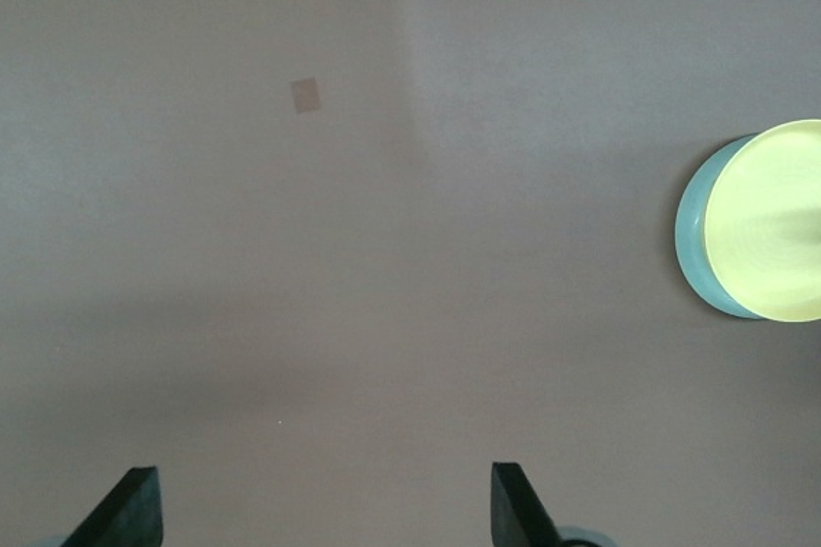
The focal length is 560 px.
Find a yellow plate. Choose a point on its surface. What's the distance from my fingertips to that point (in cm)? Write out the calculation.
Where the fingertips would meet: at (328, 474), depth: about 16.4 cm
Yellow plate: at (761, 227), depth: about 52.8 cm
Ahead = object depth - fingertip depth = 52.8 - 16.4 = 36.4 cm
Right of the fingertips: about 38.9 cm
Down from the fingertips: about -9.6 cm
Total distance = sqrt(ahead^2 + right^2 + down^2) = sqrt(36.4^2 + 38.9^2 + (-9.6)^2) = 54.1 cm
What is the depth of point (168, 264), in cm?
53.4
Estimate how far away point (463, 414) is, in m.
0.56
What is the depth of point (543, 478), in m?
0.57
